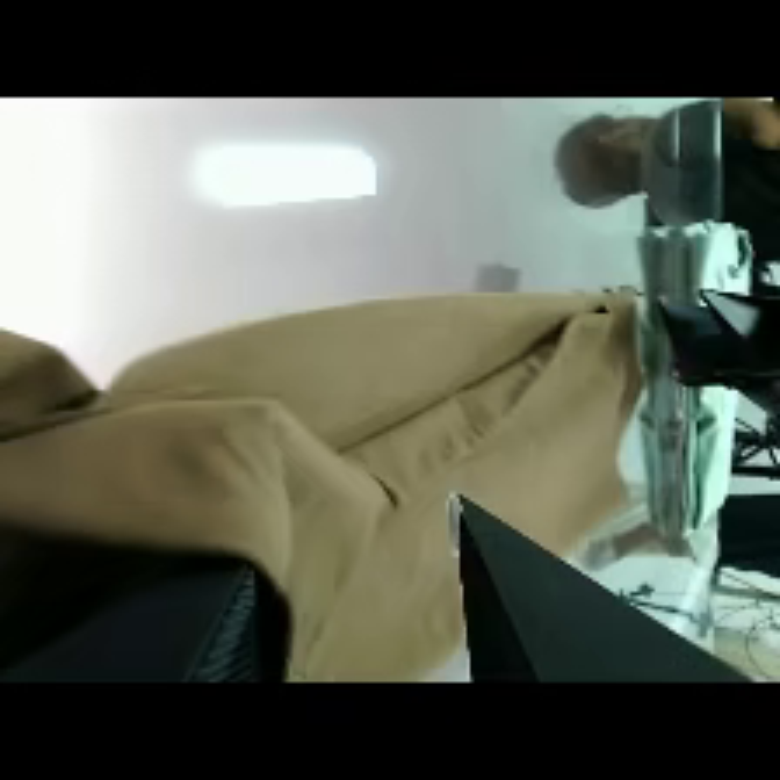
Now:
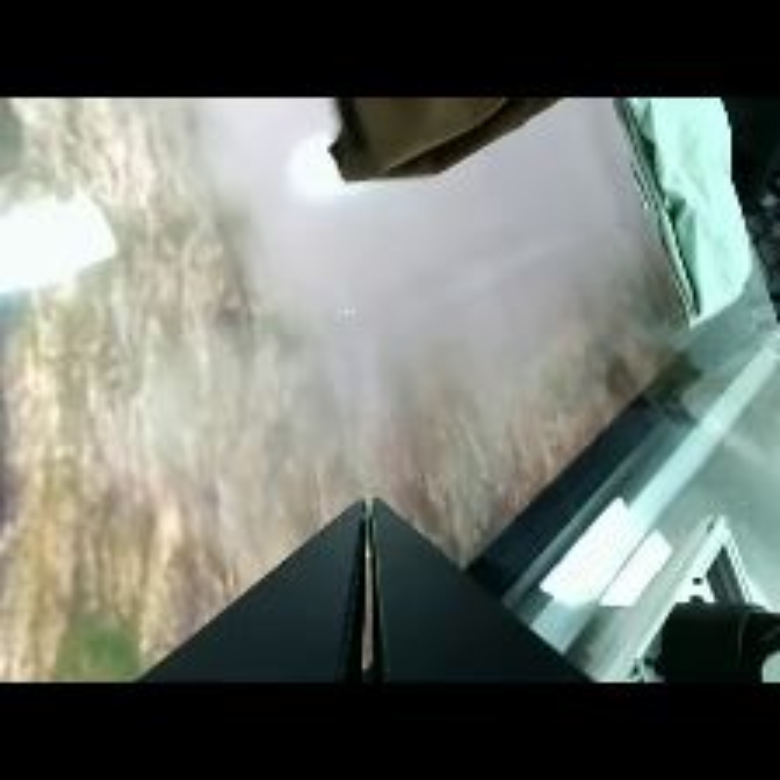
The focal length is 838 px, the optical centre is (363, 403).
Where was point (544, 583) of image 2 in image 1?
out of view
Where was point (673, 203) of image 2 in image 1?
[704, 420]
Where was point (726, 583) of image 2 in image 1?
out of view
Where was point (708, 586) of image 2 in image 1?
out of view
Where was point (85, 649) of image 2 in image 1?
out of view
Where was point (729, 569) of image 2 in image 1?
out of view
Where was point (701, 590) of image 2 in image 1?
out of view
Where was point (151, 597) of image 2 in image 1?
out of view
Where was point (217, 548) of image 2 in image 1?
out of view
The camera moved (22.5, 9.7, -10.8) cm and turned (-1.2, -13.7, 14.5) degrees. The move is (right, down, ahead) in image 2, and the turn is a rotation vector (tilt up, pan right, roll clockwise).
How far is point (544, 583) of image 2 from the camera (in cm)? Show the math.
In image 1: out of view, so can't triangulate
Estimated depth ≈ 70.2 cm
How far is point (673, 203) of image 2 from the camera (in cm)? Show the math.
In image 1: (704, 420)
Lens distortion: small
With the camera's turn undone = (704, 420) rotated by (1.2, 13.7, -14.5) degrees = (956, 278)
Shift in x = 956 − 673 = 283 px
Pixels from centre = 956 − 363 = 593 px
Depth = (focal length × move right − pixels from centre × move ahead) ÷ shift = (838 × 22.5 − 593 × (-10.8)) ÷ 283 = (18855 − (-6404.4)) ÷ 283 = 25259.4 ÷ 283 = 89.3 cm
